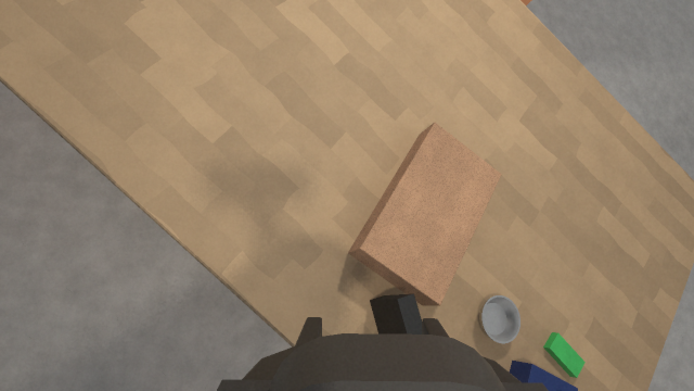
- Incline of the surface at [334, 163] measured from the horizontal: 0 deg
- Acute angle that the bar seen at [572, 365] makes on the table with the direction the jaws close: 44 deg
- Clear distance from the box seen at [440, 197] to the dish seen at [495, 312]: 3 inches
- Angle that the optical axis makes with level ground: 66 deg
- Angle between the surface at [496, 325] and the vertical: 90 deg
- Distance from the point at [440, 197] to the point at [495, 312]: 7 inches
